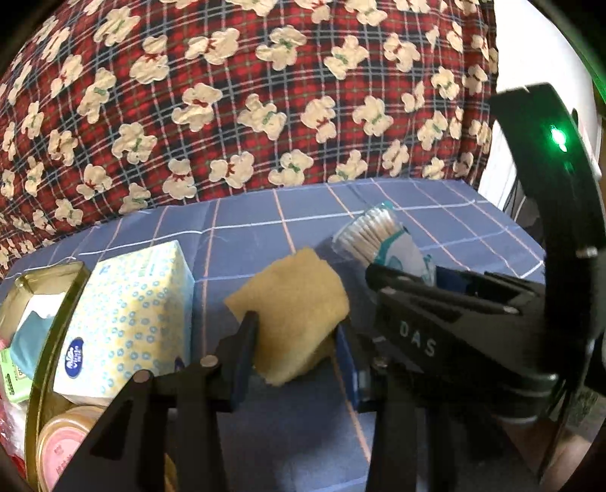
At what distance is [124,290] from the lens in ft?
0.40

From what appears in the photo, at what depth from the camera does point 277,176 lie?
366 mm

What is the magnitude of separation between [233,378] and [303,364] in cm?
4.3

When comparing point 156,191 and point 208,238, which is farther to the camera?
point 156,191

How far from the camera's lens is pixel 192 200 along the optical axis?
35.5 cm

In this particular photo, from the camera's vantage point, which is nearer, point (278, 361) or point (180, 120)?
point (278, 361)

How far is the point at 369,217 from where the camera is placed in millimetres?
180

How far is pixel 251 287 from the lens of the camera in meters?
0.12

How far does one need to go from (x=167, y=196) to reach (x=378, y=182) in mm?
363

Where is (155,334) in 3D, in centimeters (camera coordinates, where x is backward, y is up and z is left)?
(-10.3, -4.1, 7.6)

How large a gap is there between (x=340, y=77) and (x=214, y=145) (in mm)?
221

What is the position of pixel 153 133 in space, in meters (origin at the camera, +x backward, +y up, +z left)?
(-0.251, 0.180, 0.205)

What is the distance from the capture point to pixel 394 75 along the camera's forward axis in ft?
0.89

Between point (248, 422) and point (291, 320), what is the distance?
75mm

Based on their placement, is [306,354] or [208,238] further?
[208,238]

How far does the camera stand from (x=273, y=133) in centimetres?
31.5

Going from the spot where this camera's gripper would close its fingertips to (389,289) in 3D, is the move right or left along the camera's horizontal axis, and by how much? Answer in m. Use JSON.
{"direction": "right", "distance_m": 0.041}

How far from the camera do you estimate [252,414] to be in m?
0.12

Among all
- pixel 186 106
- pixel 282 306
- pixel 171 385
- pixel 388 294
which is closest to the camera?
pixel 171 385

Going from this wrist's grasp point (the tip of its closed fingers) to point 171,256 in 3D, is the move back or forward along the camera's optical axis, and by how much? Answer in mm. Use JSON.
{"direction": "forward", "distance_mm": 23}

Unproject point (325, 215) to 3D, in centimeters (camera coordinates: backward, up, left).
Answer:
(-29.9, 5.7, -3.8)

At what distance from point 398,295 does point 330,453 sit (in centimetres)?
9.9

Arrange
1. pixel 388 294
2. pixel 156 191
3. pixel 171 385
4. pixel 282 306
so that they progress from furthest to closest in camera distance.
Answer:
pixel 156 191 → pixel 282 306 → pixel 388 294 → pixel 171 385

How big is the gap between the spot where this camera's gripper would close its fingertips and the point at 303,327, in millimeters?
29

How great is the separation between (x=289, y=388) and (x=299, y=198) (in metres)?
0.27

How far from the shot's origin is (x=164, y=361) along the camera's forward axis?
0.10m

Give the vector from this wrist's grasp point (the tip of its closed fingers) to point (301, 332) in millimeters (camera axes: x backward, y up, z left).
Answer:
(29, 1, -3)
